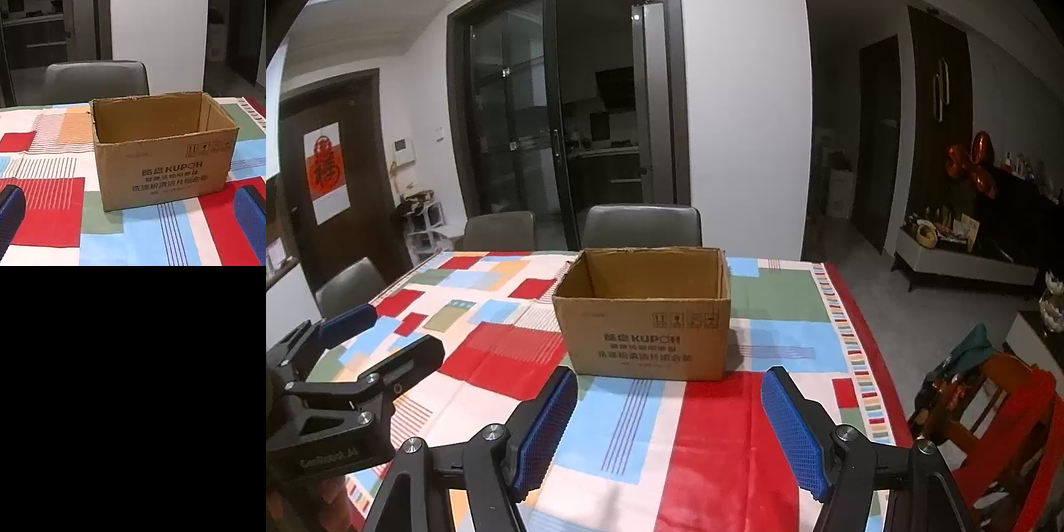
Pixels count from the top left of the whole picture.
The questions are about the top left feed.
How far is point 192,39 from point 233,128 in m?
1.250

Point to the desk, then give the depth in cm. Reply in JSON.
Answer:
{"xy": [66, 247], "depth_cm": 37.1}

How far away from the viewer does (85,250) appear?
0.367 m

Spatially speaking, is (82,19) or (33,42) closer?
(82,19)

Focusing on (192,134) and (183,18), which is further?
(183,18)

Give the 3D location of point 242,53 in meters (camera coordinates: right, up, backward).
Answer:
(1.474, 1.035, -3.054)

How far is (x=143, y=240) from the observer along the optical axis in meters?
0.385

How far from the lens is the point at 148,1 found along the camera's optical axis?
133.2 cm

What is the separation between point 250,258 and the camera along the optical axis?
337mm

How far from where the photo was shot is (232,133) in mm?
388

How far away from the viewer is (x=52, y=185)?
0.496 m

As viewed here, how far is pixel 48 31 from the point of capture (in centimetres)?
313.6

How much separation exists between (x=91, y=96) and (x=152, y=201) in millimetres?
520

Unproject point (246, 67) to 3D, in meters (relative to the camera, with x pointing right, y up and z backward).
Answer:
(1.486, 0.828, -3.005)

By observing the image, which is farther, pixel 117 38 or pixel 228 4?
pixel 228 4

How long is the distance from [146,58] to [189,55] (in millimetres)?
278

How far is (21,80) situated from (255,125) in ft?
10.090

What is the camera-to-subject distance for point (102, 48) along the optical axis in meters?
1.470
